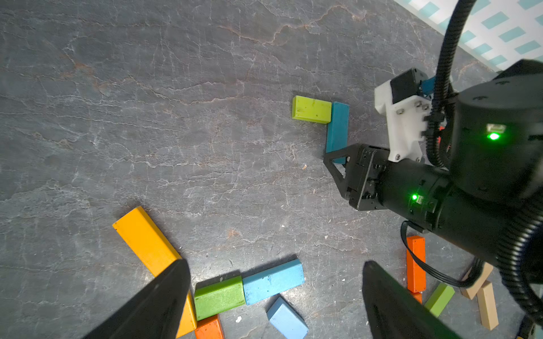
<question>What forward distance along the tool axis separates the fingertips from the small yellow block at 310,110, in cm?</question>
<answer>approximately 22.5 centimetres</answer>
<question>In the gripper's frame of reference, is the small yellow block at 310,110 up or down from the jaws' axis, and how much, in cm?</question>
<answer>up by 2.8 centimetres</answer>
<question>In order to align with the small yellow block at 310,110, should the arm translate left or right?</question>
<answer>right</answer>
